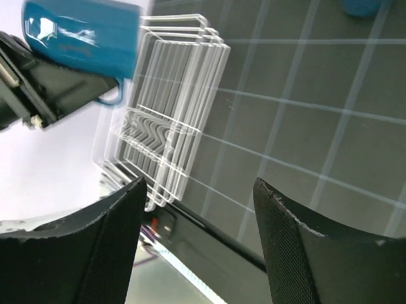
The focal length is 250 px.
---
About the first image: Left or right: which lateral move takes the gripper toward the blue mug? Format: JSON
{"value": "left"}
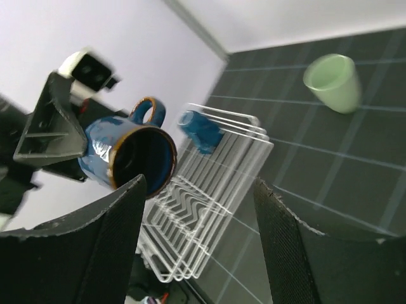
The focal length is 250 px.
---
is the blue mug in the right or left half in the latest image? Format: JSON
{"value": "left"}
